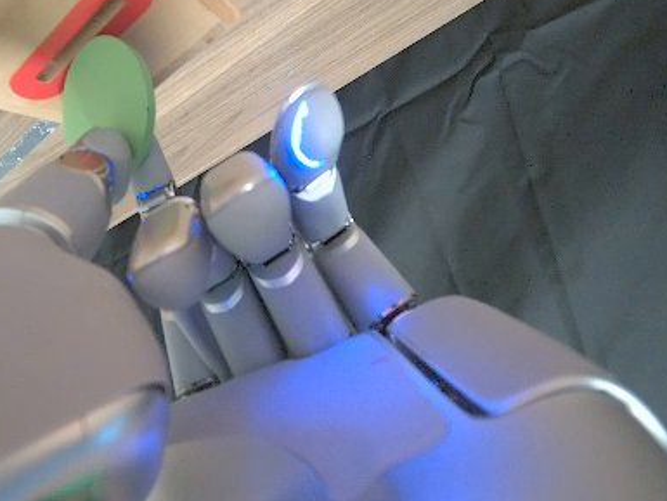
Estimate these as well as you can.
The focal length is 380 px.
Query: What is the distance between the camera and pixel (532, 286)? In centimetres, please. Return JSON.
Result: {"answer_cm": 46.5}
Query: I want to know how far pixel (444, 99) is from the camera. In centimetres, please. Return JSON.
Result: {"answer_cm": 47.2}
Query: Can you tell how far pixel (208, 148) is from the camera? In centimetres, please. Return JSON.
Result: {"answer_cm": 46.9}
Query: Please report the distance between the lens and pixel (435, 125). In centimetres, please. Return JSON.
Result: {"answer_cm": 47.7}
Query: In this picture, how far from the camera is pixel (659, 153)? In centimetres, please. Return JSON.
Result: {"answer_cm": 43.2}
